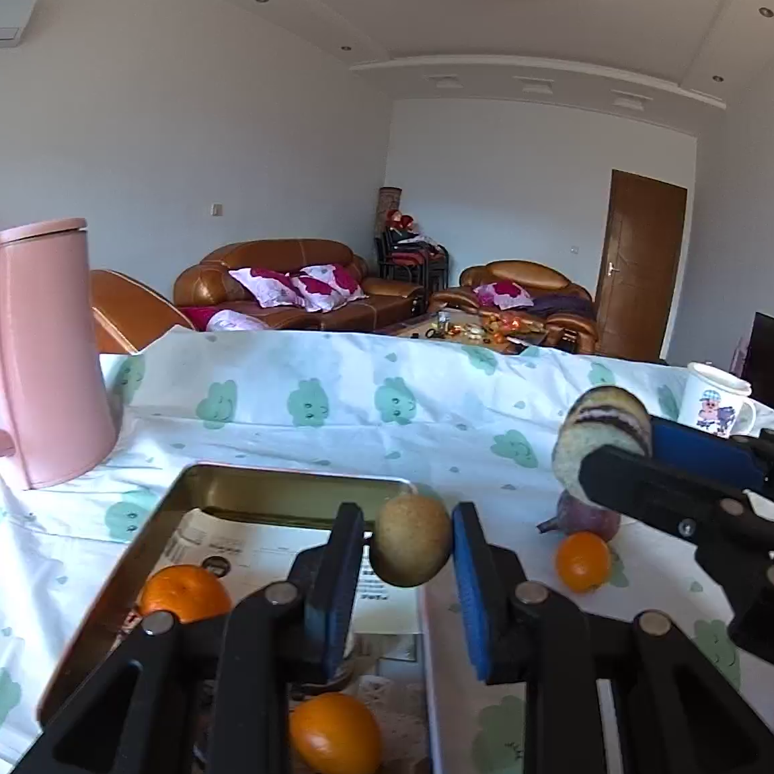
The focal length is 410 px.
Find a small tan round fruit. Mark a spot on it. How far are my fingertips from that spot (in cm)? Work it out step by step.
Where the fingertips would meet: at (406, 518), depth ≈ 13.1 cm
Small tan round fruit: at (412, 532), depth ≈ 10.6 cm
Ahead = object depth − fingertip depth = 10.6 − 13.1 = -2.5 cm
Right of the fingertips ≈ 0.2 cm
Down from the fingertips ≈ -0.3 cm
Straight-line distance = √(ahead² + right² + down²) = √((-2.5)² + 0.2² + (-0.3)²) = 2.5 cm
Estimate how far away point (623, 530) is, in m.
0.287
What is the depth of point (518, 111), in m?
3.535
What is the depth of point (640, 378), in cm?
52.2
